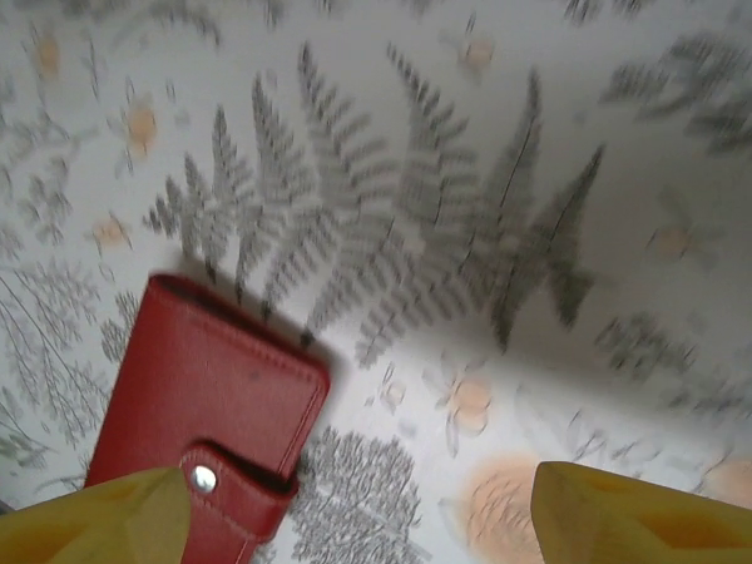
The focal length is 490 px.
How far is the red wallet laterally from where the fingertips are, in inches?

Left 1.9in

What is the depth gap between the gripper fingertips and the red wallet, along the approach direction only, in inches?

2.6in

